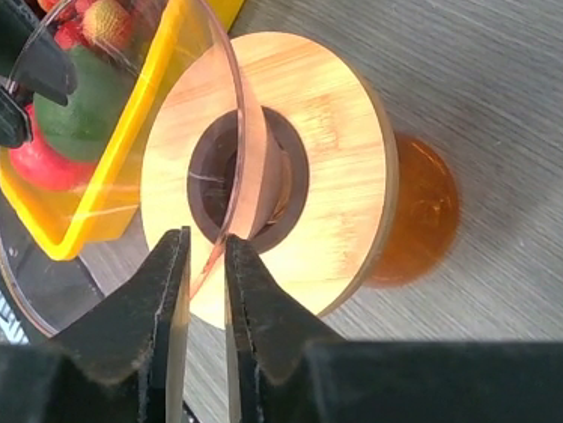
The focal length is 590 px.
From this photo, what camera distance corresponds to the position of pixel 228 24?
1.371 ft

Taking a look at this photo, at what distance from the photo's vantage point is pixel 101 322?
0.284 ft

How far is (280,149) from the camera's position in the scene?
8.86 inches

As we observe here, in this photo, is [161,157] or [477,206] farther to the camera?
[477,206]

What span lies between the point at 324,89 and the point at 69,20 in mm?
93

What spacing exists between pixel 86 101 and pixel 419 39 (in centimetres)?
21.2

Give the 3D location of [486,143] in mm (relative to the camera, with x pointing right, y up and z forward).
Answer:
(108, 36, 323)

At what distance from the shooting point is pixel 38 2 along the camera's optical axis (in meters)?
0.428

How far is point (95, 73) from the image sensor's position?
206 millimetres

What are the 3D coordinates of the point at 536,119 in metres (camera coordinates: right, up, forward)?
(0.128, 0.047, 0.310)

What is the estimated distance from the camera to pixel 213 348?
41.8cm

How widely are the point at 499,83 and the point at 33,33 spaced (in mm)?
237

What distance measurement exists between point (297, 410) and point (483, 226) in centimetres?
29.4

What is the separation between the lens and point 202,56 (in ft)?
0.644

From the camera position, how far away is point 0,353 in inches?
1.31

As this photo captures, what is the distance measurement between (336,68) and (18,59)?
0.370ft

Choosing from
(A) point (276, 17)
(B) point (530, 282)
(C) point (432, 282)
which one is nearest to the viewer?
(B) point (530, 282)

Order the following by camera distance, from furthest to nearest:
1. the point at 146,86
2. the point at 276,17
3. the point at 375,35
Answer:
the point at 276,17
the point at 375,35
the point at 146,86

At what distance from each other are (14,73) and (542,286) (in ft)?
0.857

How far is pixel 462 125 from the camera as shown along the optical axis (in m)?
0.330

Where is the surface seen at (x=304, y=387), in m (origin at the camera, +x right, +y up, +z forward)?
(0.001, -0.012, 0.042)

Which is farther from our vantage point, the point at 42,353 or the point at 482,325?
the point at 482,325
